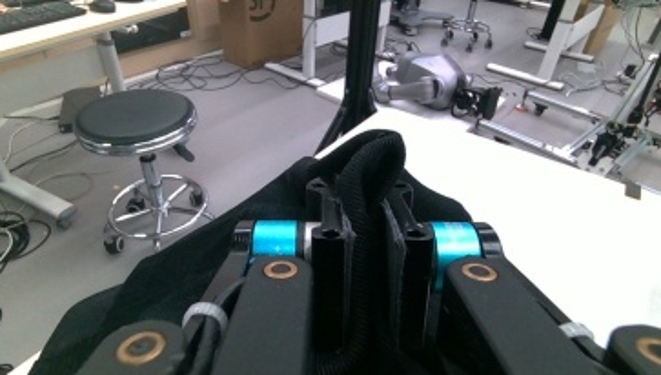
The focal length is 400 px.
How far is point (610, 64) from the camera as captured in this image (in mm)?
2862

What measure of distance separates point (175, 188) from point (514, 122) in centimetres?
177.1

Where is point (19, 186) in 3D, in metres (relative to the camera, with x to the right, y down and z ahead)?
(-1.169, -0.003, 1.432)

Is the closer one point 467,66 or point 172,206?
point 172,206

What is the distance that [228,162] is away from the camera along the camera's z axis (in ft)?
5.70

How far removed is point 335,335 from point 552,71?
2.90 metres

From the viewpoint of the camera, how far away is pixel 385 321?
0.09 metres

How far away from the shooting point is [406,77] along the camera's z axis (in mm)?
2192

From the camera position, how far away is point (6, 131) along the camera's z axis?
184.1 centimetres

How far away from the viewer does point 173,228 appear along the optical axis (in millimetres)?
1317

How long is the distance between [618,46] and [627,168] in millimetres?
1926

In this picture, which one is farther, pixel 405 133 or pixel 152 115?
pixel 152 115

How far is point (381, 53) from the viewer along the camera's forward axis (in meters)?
2.80

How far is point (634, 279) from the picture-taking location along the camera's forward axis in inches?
18.93

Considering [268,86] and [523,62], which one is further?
[523,62]

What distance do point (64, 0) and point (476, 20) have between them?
3.35 meters

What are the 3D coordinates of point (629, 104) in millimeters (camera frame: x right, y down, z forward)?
(1095, -304, 1478)
